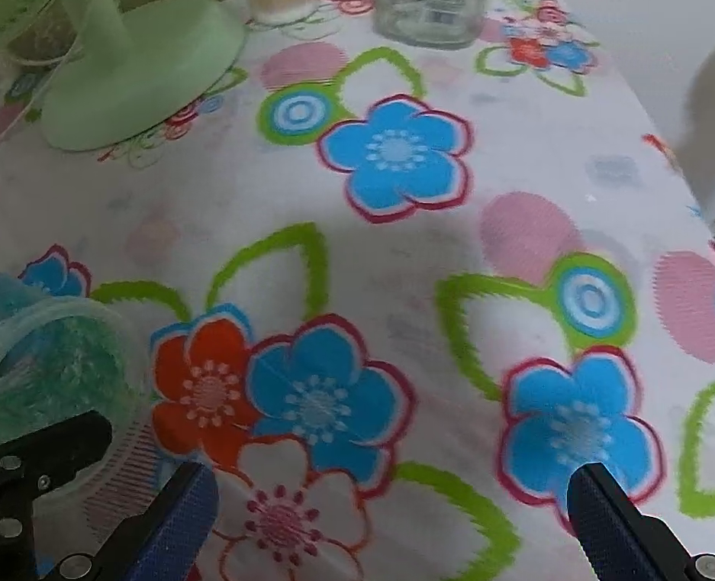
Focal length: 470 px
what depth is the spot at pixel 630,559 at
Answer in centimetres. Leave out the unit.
6.9
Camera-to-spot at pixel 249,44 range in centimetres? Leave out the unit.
31.4
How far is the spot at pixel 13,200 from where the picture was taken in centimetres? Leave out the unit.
27.2
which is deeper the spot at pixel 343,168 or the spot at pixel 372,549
spot at pixel 343,168
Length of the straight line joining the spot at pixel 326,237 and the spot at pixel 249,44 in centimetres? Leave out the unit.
19.4
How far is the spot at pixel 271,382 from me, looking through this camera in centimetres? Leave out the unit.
19.9
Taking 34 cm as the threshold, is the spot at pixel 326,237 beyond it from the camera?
No.
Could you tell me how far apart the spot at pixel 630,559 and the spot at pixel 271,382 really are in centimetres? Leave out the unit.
15.9
